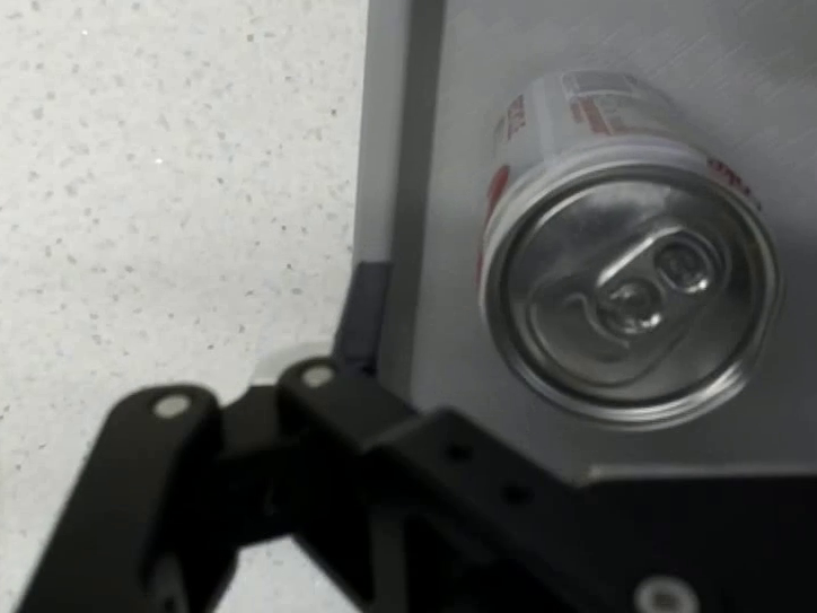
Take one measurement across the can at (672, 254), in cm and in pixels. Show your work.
Actual size ≈ 5.2 cm
Edge pixels: (483, 234), (776, 265)
Size in the image = √((776 − 483)² + (265 − 234)²) = 295 px
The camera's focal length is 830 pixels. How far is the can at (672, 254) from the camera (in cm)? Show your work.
Distance from the camera = focal length × actual size / size in the image = 830 × 5.2 / 295 = 14.6 cm
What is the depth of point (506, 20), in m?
0.239
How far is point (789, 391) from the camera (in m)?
0.272
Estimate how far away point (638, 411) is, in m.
0.153
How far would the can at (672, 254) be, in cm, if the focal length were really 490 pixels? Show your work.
Distance from the camera = focal length × actual size / size in the image = 490 × 5.2 / 295 = 8.6 cm
